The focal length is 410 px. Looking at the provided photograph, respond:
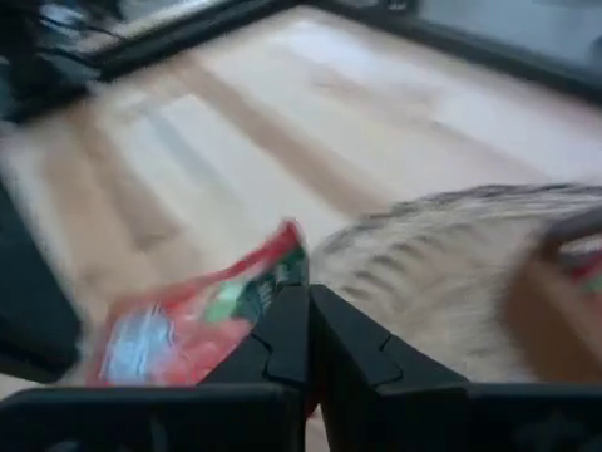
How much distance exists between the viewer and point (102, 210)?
319mm

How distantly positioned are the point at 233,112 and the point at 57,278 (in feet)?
1.032

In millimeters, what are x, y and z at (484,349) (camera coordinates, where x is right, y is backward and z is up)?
(91, -209, -61)

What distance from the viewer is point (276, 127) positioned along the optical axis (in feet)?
1.218

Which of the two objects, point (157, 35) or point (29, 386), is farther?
point (157, 35)

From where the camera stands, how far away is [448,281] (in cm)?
23.9

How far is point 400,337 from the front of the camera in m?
0.218

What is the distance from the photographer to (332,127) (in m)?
0.361

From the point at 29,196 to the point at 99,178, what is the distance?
6.5cm

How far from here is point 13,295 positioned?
3.89 inches

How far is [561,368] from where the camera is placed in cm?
18.7

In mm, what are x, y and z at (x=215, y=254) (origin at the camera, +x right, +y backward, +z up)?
(-59, -275, -19)

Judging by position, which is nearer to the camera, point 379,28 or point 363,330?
point 363,330

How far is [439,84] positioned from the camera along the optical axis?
1.278ft

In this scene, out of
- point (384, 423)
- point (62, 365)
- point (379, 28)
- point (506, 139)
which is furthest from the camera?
point (379, 28)

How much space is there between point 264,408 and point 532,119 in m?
0.369

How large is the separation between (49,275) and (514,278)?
0.199m

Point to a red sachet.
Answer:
(200, 319)
